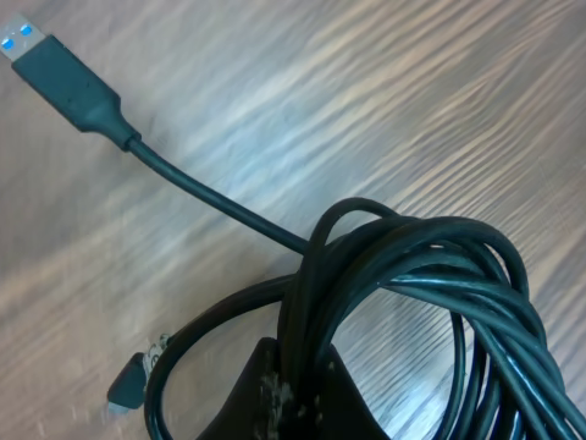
distance camera to the surface at (423, 113) (inches): 7.9
the surface at (370, 256) → the surface at (434, 270) length (inches): 0.8
straight-line distance the surface at (423, 113) to the surface at (492, 103) (inches): 1.5
